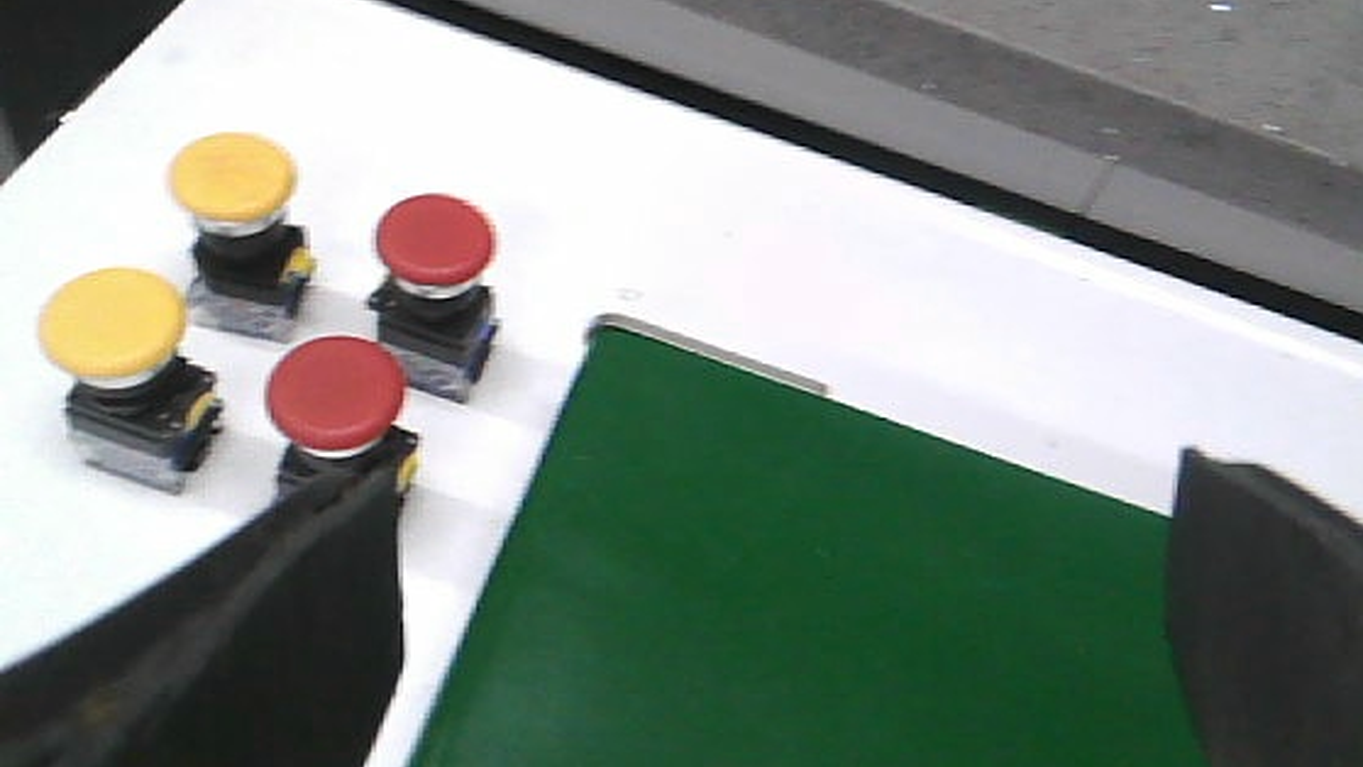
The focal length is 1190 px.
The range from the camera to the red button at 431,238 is 38.7 centimeters.
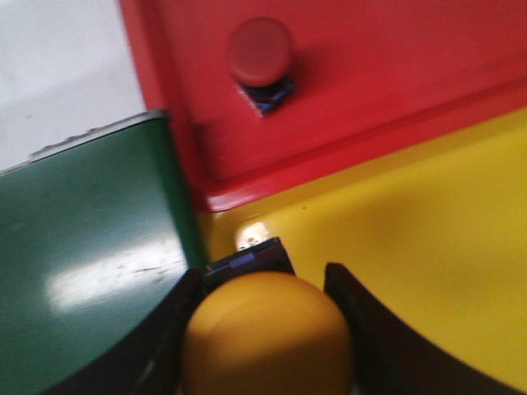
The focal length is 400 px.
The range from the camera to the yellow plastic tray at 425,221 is 28.5 centimeters.
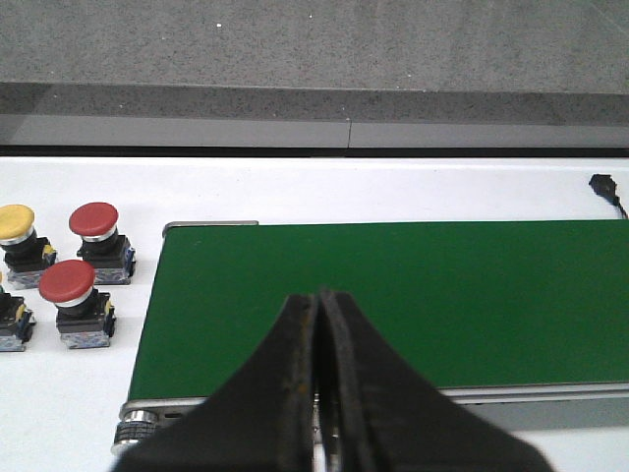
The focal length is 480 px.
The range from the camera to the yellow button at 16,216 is 39.6 centimeters.
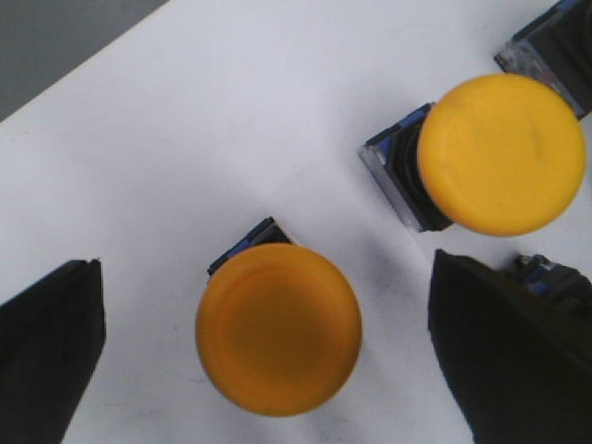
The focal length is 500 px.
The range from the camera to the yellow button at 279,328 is 11.4 centimeters.
